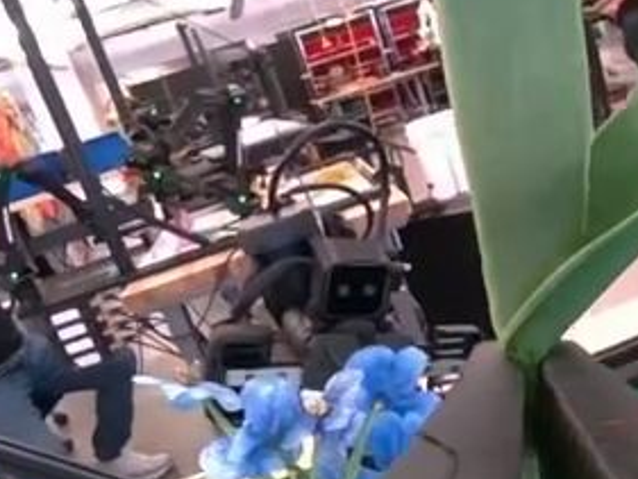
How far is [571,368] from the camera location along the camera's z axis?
0.288 ft

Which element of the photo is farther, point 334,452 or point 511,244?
point 334,452

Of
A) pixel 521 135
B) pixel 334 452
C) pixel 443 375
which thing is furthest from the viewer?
pixel 443 375

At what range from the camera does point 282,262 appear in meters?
0.570

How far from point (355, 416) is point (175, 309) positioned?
1755 millimetres

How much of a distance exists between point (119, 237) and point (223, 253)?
311 millimetres

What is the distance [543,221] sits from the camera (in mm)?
95

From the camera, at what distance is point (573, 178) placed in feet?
0.310

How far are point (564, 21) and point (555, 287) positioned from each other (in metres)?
0.034

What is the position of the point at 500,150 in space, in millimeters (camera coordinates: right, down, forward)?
(24, -12, 94)

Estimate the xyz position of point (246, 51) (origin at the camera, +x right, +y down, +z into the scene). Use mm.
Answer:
(-435, -1195, 4843)

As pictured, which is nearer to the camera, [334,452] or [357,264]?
[334,452]

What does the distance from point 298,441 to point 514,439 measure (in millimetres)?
162

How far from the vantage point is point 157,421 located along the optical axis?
3132 mm

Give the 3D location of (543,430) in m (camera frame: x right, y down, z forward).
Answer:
(0.027, 0.023, 0.085)

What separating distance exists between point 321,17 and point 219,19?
638 millimetres

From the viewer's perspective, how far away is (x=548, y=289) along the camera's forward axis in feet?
0.303

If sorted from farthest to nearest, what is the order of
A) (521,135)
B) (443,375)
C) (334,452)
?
(443,375), (334,452), (521,135)

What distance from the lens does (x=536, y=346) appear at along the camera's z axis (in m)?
0.095

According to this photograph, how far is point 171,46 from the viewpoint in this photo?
4810 mm

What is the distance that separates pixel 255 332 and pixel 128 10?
4.628m

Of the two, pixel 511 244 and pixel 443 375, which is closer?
pixel 511 244

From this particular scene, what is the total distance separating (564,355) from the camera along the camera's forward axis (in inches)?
3.64
